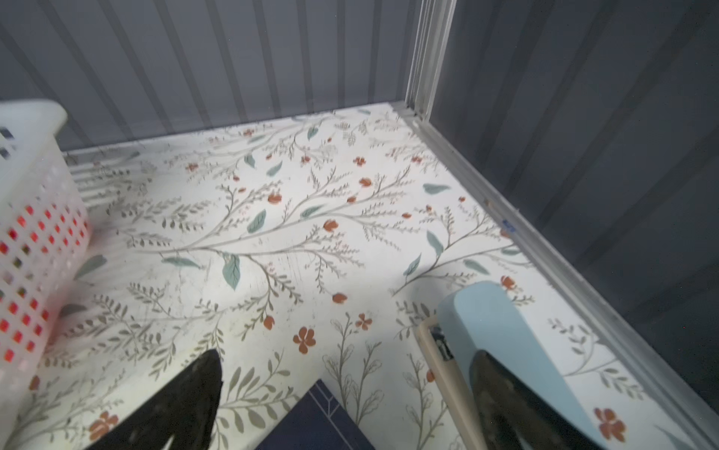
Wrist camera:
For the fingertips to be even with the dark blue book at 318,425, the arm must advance 1.9 cm.
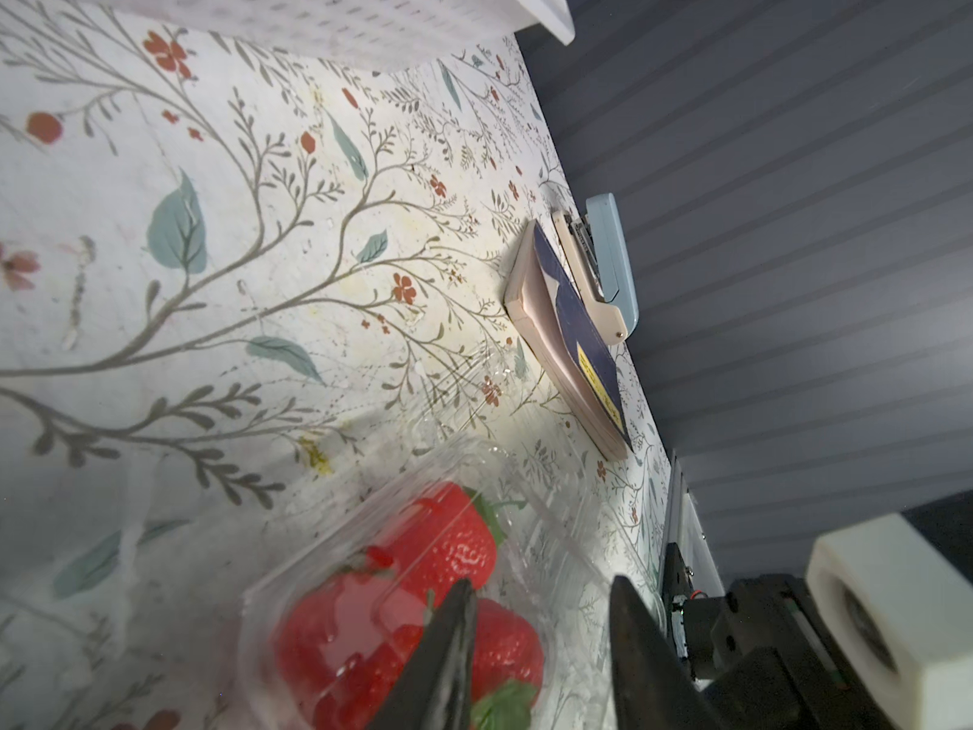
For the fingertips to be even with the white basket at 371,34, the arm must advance 16.7 cm.
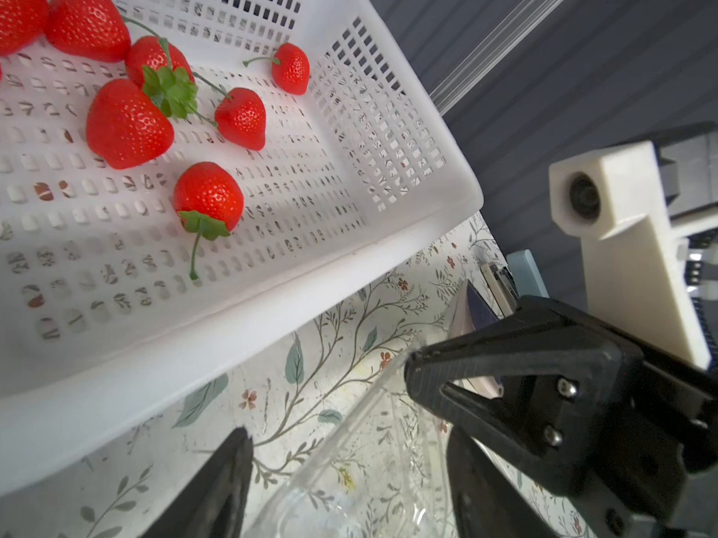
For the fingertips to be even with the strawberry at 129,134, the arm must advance 11.1 cm.
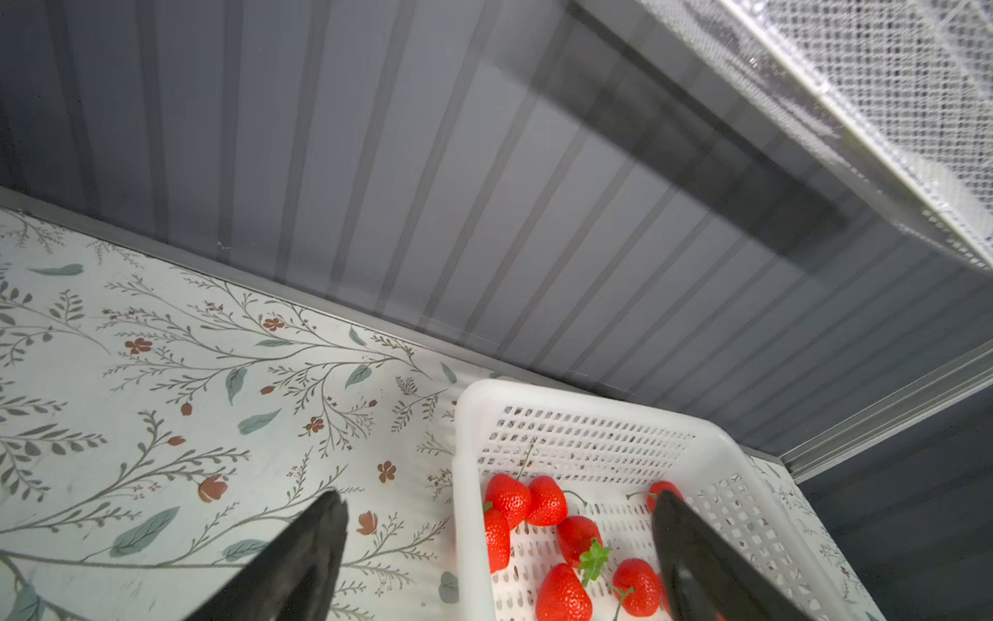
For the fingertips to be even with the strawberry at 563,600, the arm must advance 7.5 cm.
